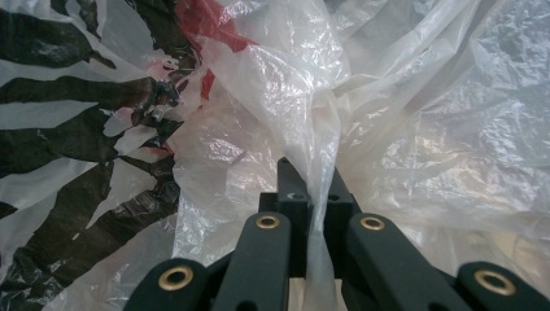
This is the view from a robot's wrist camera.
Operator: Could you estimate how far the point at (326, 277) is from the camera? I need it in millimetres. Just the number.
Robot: 79
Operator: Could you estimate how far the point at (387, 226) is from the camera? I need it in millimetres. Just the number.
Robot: 71
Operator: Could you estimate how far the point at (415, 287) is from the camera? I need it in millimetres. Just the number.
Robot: 51
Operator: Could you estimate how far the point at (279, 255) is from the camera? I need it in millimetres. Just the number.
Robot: 60
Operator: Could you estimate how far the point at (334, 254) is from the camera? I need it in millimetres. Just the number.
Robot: 81
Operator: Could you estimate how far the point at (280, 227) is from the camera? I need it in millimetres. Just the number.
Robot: 70
